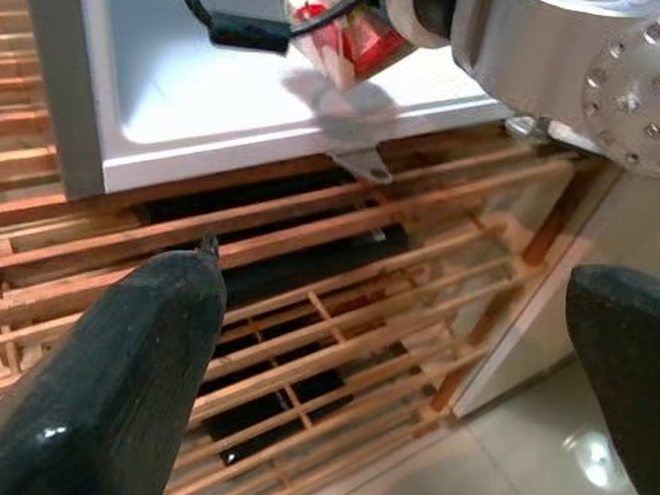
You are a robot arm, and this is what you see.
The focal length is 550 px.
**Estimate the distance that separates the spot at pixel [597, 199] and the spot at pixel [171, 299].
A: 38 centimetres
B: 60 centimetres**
B

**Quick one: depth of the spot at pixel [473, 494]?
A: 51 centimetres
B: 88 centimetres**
B

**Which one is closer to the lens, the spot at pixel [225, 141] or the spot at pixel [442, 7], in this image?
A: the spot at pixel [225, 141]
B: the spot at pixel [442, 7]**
B

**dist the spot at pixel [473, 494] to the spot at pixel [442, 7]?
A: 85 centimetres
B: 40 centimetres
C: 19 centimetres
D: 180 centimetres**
A

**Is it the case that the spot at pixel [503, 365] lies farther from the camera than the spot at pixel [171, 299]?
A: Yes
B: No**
A

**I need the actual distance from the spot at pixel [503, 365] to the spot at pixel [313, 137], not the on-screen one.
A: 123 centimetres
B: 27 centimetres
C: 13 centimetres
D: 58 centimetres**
D

